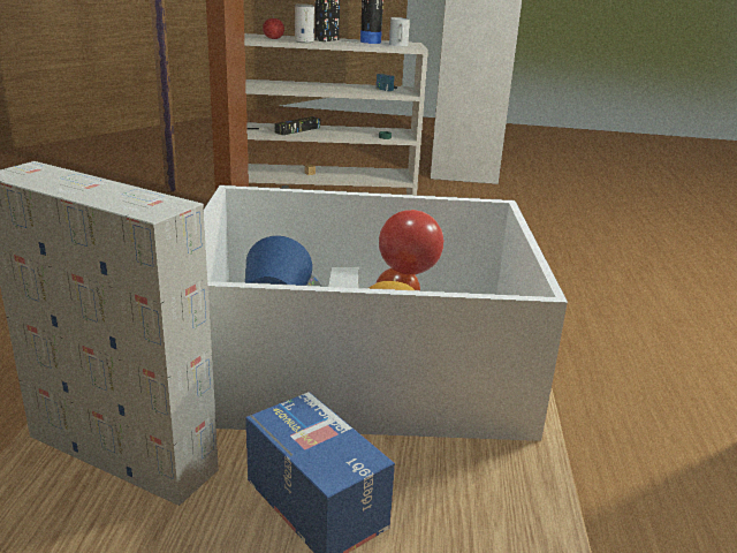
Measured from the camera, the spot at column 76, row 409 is 68 cm away.
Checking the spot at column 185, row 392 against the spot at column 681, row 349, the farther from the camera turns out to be the spot at column 681, row 349.
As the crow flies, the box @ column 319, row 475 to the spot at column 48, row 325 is 28 cm.
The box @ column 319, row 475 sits 59 cm from the camera.
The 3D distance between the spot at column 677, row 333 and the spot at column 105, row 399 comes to 220 cm.
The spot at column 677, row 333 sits 242 cm from the camera.
